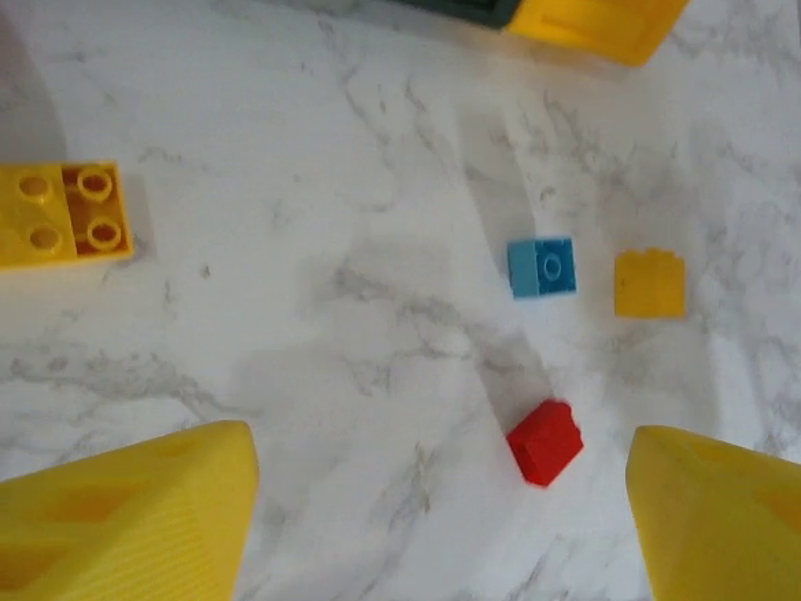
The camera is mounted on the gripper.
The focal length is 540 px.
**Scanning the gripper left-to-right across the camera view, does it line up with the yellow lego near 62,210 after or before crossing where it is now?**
before

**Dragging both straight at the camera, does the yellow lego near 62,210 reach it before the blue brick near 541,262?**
yes

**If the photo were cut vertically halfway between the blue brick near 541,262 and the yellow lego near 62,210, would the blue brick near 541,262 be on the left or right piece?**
right

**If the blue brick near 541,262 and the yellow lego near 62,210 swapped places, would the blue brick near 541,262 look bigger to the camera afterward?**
yes

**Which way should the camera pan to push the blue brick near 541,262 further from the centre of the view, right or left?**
left

